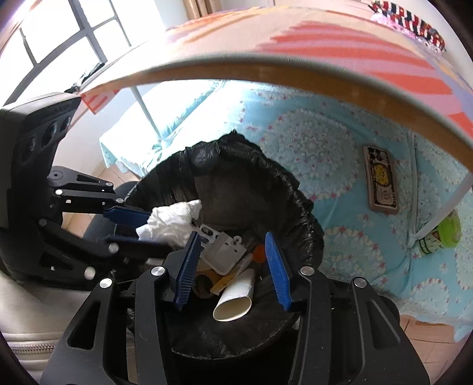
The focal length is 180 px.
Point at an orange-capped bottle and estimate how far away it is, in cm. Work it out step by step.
Location: (254, 256)
Edge pixels: (259, 244), (259, 263)
Size in the image = 263 - 244 = 19 px
Physical size ≈ 3.0 cm
Distance from the camera = focal length · physical size / size in the image = 180 · 3.0 / 19 = 28.4 cm
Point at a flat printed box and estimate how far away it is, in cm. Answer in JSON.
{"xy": [381, 181], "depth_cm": 28.3}
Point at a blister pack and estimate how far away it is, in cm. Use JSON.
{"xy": [222, 249], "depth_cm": 28.9}
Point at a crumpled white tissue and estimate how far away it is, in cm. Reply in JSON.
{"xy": [171, 221], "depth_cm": 13.4}
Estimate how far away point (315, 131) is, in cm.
36.3
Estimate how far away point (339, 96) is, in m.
0.069
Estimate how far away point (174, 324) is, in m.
0.173
